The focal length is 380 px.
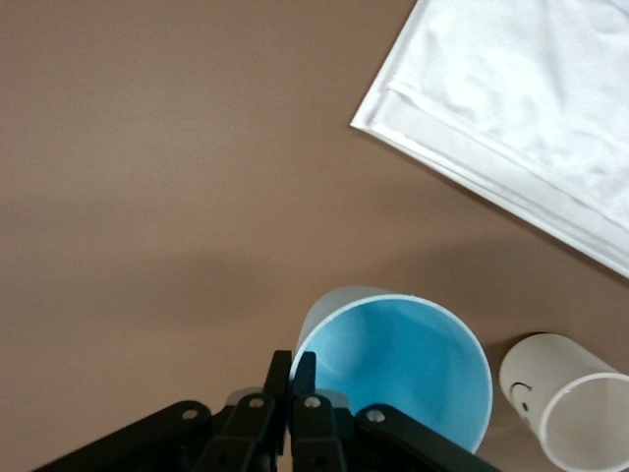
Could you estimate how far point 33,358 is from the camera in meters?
0.392

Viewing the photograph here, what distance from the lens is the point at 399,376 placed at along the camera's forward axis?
20.2cm

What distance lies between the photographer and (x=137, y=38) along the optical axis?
0.333 metres

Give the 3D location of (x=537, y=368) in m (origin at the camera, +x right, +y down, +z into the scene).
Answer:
(0.196, 0.114, 0.337)

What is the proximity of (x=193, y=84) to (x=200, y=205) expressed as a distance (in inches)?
4.28

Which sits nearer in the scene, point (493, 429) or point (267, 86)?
point (267, 86)

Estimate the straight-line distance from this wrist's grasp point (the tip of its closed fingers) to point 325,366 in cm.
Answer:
6.3

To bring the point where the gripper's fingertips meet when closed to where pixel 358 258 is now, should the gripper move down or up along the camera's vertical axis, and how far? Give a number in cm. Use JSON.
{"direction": "up", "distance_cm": 4.5}

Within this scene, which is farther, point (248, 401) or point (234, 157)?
point (234, 157)

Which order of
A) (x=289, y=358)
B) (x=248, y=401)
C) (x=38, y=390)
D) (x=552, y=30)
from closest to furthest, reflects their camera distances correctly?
1. (x=248, y=401)
2. (x=289, y=358)
3. (x=552, y=30)
4. (x=38, y=390)

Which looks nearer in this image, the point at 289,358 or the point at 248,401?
the point at 248,401

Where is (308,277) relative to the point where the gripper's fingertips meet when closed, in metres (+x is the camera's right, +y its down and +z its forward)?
(0.001, -0.026, 0.209)

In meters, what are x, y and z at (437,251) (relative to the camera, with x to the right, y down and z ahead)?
(0.116, 0.011, 0.367)

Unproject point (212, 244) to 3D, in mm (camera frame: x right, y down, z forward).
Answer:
(-101, 4, 367)

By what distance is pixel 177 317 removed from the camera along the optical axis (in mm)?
382

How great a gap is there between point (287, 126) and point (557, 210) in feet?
0.864

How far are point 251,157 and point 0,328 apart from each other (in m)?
0.312

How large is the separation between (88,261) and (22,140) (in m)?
0.125

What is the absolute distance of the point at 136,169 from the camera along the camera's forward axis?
0.355 meters

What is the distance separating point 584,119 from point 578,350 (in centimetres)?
21.1

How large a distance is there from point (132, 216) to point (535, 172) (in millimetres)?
380

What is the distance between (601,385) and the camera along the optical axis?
33.4cm

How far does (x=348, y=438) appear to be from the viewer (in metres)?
0.108

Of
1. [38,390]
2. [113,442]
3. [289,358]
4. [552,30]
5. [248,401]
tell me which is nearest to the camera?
[113,442]

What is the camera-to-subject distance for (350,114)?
34.4cm

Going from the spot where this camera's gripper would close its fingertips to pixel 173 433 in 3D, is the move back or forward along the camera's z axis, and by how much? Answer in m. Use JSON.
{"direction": "back", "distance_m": 0.063}

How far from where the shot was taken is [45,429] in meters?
0.408
